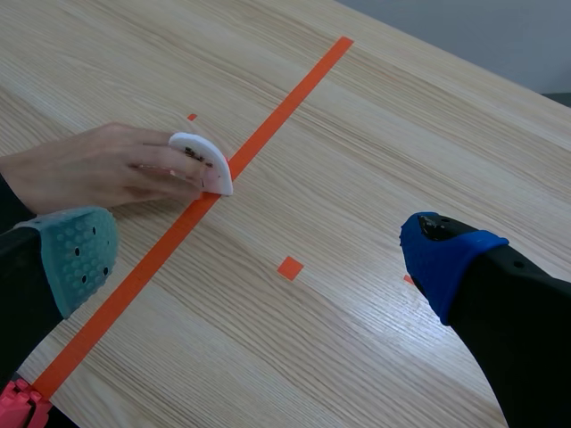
(1) Depth reading at the point at [542, 300], in centimetres?
Solution: 7
(2) Depth reading at the point at [500, 152], in centimetres?
Solution: 42
(3) Depth reading at the point at [318, 344], in centimetres?
Solution: 31
(4) Depth reading at the point at [144, 267], in centimetres?
Solution: 33
(5) Depth reading at the point at [117, 209], in centimetres?
Solution: 36
(6) Depth reading at the point at [23, 213], in centimetres?
Solution: 28
